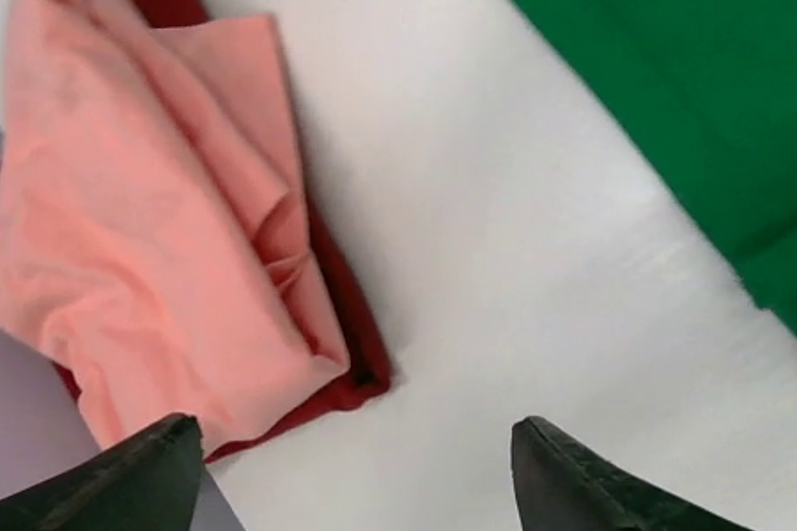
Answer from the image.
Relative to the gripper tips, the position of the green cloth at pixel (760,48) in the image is higher.
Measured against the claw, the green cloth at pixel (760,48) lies right.
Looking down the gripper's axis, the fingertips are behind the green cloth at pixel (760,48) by 95 mm.
